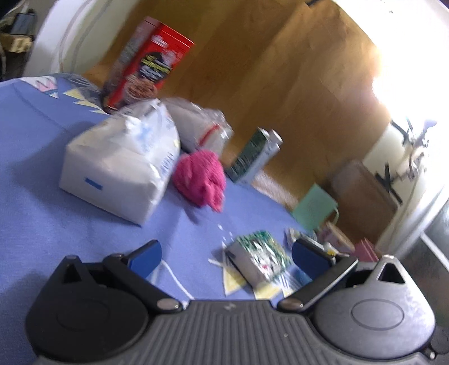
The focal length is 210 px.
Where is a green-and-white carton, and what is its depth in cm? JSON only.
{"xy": [252, 155], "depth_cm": 40.5}
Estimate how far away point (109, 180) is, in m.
0.13
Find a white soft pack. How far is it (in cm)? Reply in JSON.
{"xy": [120, 165], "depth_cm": 13.3}
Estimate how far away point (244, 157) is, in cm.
41.8
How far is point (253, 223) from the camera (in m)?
0.31
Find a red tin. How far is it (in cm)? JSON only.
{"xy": [146, 64], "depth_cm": 28.1}
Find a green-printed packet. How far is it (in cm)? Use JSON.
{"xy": [259, 257], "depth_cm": 20.5}
